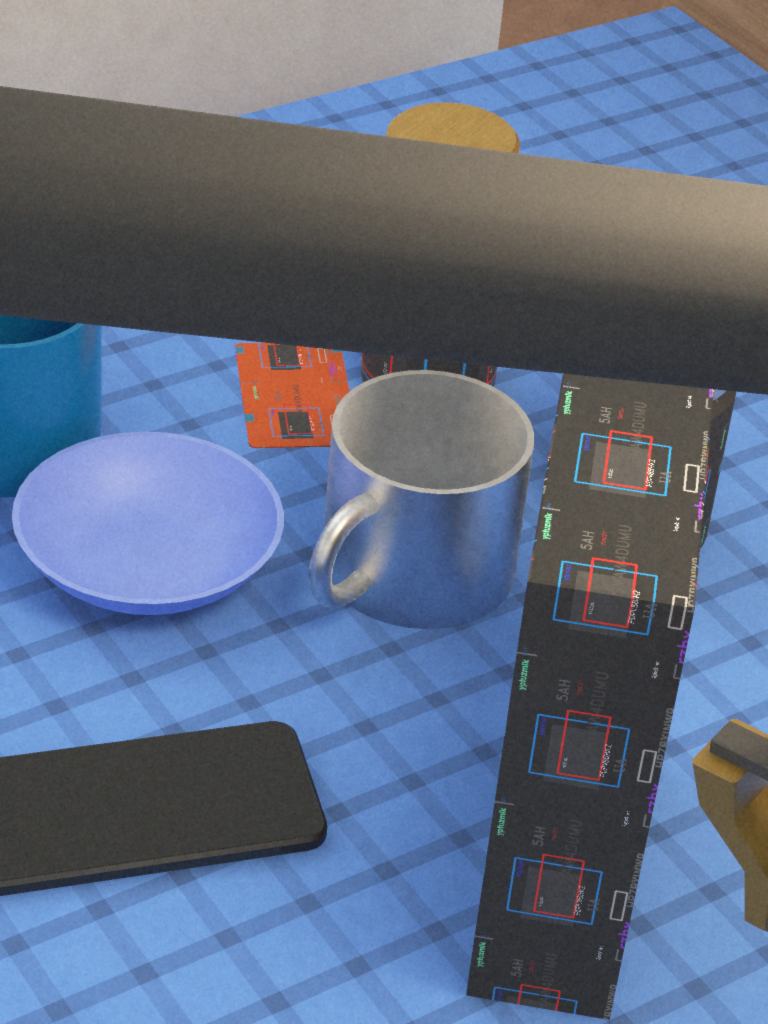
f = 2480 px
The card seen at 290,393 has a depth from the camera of 123.1 centimetres.
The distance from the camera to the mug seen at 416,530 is 106.8 centimetres.
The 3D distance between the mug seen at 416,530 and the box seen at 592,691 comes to 24.4 centimetres.
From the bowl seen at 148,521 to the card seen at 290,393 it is 12.6 centimetres.
